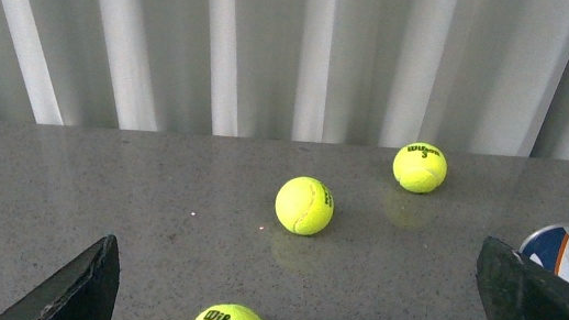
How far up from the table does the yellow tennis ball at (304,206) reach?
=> 2.6 in
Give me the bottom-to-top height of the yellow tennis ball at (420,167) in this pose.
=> 2.4 in
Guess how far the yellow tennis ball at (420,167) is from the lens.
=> 22.6 in
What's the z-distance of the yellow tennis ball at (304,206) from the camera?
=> 18.8 in
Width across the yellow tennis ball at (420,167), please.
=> 2.6 in
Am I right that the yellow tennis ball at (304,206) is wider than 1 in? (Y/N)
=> Y
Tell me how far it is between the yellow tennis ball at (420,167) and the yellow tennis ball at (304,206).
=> 7.6 in
